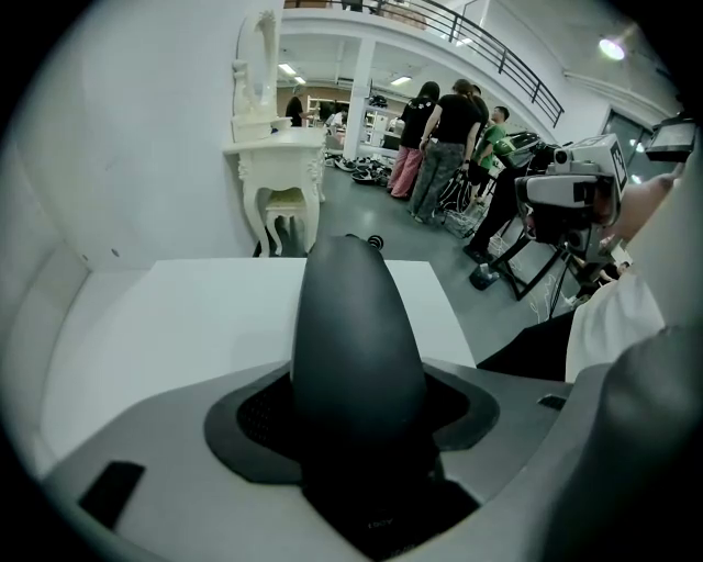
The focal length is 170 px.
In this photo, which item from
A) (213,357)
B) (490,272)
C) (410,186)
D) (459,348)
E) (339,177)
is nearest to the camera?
(213,357)

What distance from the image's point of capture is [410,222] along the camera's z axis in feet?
5.313

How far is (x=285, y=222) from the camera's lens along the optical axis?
1.210 m

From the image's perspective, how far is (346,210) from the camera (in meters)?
1.570

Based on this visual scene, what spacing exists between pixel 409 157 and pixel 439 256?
1150 millimetres

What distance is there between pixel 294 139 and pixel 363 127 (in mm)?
2436

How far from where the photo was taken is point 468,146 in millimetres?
1024

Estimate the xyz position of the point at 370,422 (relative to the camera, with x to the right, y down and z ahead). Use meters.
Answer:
(0.009, 0.068, 0.066)

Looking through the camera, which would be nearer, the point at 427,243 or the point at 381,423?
the point at 381,423

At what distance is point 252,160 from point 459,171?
5.509 ft

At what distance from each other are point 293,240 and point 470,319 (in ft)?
4.664

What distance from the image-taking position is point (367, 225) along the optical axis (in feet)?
4.809

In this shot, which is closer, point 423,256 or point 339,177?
point 423,256

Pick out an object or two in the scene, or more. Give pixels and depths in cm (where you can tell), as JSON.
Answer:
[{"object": "white dressing table", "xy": [276, 148], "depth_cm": 54.7}, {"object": "handset", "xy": [354, 330]}]

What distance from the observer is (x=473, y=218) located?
190.3 cm

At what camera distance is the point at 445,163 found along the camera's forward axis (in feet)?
3.846

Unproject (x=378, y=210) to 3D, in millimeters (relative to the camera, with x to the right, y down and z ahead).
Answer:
(277, -755, 1658)

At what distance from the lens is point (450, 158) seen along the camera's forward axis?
1.126 meters
